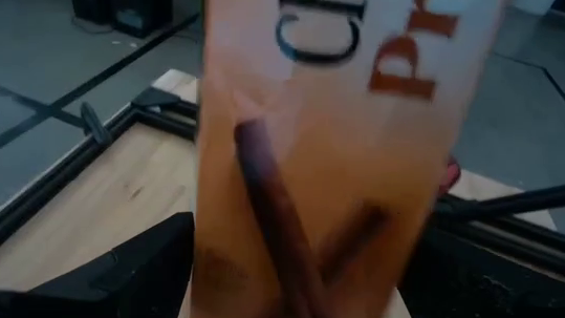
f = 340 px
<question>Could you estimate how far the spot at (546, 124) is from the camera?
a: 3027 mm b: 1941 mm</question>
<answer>a</answer>
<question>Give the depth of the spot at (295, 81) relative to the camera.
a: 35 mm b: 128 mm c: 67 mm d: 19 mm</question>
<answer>c</answer>
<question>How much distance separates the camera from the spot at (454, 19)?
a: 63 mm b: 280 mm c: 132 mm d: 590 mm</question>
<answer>a</answer>
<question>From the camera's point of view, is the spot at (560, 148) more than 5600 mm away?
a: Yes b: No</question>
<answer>b</answer>
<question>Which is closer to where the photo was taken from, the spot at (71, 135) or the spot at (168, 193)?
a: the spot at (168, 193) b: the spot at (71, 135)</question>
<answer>a</answer>
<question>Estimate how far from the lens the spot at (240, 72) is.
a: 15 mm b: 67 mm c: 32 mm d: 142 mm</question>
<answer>b</answer>
